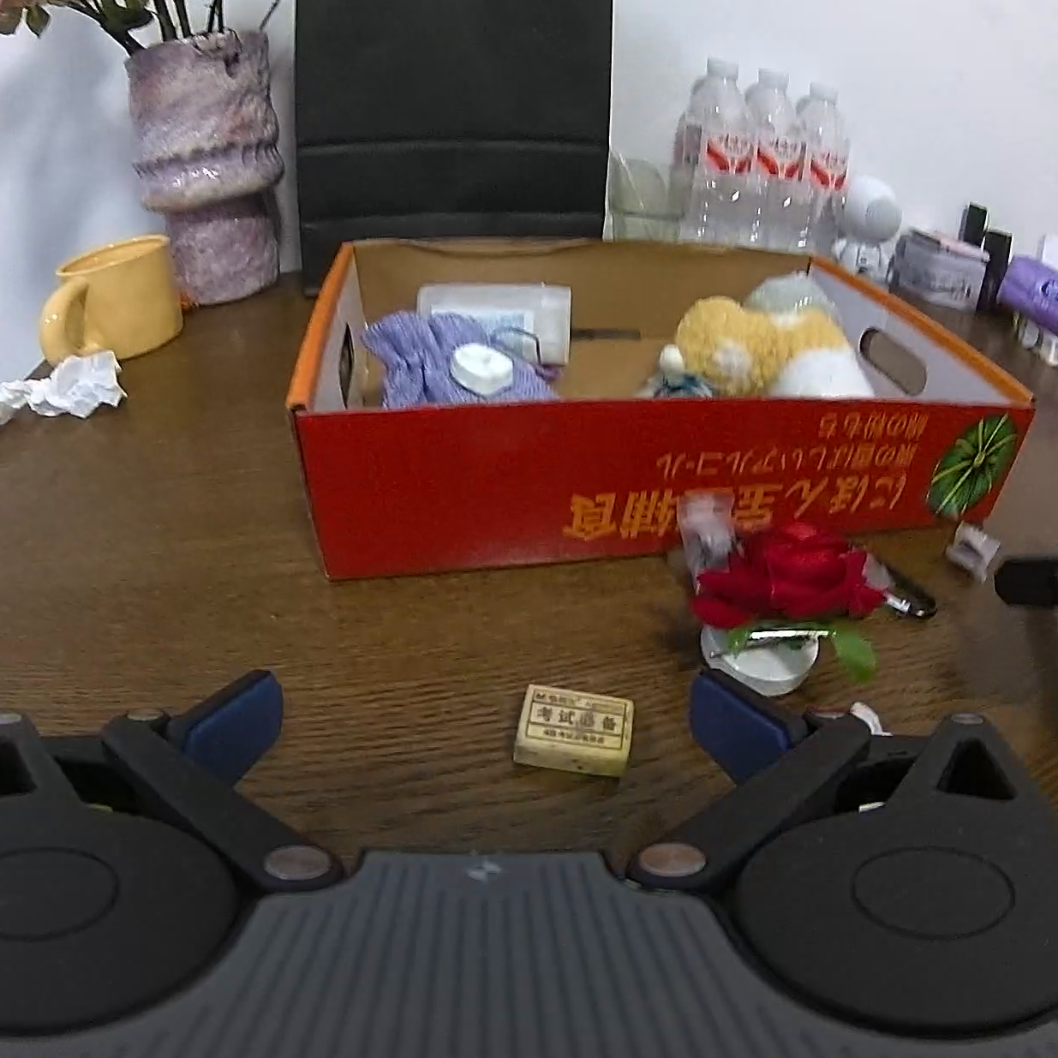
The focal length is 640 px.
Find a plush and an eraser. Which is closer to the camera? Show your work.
Plush: at (756, 348), depth ≈ 31.1 cm
Eraser: at (574, 729), depth ≈ 17.0 cm
Compare the depths: 17.0 < 31.1
Closer: eraser
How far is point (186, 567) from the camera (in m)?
0.239
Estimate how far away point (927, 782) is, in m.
0.065
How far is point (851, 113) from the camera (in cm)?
54.2
